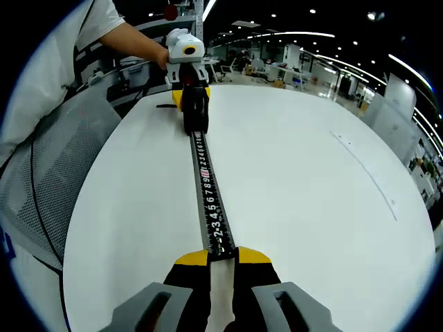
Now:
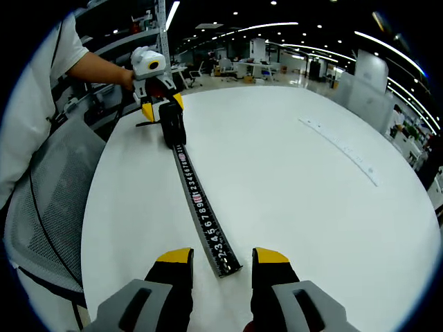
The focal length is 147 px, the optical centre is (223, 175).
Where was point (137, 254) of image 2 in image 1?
[126, 244]
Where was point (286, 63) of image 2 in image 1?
[317, 75]
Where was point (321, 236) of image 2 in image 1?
[333, 264]
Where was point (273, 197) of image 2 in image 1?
[293, 211]
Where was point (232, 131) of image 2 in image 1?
[258, 130]
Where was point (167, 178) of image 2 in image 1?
[178, 166]
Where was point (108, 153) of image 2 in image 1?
[121, 130]
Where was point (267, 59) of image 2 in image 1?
[300, 67]
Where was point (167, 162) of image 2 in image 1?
[183, 148]
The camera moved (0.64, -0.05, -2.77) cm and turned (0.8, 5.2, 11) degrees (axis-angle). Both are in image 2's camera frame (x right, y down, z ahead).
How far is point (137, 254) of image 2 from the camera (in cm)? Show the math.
In image 1: (126, 244)
Lens distortion: too large to triangulate
Depth by eye ~ 13.9 cm
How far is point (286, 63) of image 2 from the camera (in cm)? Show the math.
In image 1: (317, 75)
Lens distortion: too large to triangulate
Depth by eye ~ 403.0 cm
